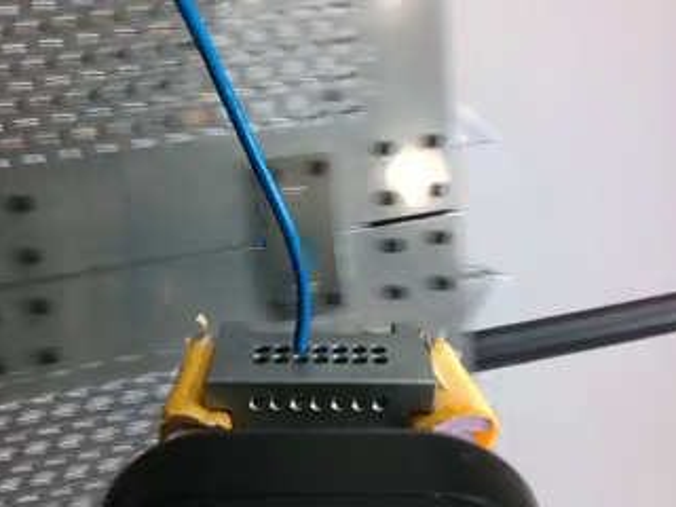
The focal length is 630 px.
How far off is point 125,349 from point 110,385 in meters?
0.02

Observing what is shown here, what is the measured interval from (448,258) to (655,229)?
165 millimetres

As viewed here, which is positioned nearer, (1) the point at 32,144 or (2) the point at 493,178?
(1) the point at 32,144

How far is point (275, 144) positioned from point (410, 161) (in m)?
0.08

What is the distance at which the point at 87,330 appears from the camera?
37.3cm

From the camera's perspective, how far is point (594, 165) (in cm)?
44.5

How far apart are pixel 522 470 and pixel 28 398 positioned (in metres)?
0.34

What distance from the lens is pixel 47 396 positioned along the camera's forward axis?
373 millimetres

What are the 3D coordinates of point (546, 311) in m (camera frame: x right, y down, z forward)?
(0.148, 0.042, 0.461)

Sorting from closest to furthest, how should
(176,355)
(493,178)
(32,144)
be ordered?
(32,144) < (176,355) < (493,178)

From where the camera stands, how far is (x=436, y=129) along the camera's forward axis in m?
0.39

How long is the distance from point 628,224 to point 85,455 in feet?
1.29

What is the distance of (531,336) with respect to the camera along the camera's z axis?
458 mm

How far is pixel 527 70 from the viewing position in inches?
16.69

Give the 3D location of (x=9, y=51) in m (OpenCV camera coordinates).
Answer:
(-0.181, -0.111, 0.347)

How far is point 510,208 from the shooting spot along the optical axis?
43.8 centimetres

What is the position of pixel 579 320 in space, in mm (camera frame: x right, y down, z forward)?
(173, 48, 463)

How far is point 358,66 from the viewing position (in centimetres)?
38.1

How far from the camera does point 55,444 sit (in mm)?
378

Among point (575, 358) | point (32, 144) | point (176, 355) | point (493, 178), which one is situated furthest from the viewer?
point (575, 358)

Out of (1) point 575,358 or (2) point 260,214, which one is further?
(1) point 575,358

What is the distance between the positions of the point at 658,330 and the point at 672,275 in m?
0.04

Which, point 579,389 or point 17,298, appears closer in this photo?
point 17,298
